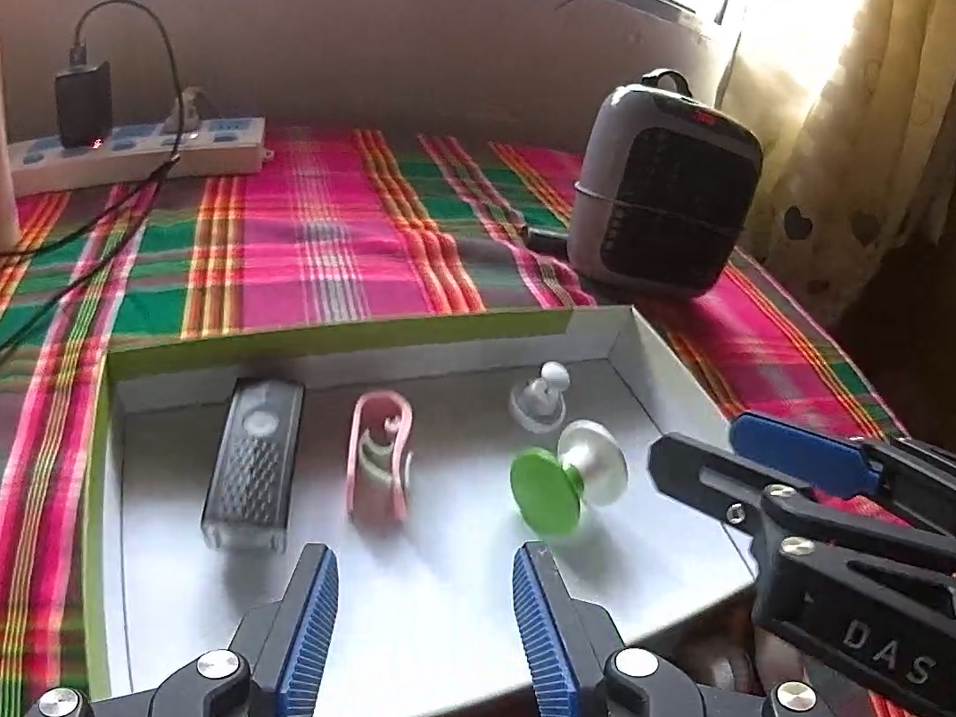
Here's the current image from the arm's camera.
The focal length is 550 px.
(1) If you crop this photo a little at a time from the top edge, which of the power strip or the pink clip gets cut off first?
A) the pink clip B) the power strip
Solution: B)
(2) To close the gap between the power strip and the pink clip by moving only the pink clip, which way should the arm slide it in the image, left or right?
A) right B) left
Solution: B)
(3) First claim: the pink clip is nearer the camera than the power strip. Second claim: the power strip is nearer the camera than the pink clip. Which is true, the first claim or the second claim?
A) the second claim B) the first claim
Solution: B)
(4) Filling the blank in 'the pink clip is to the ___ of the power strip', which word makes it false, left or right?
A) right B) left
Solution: B)
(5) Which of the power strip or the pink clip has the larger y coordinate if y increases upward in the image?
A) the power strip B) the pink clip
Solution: A)
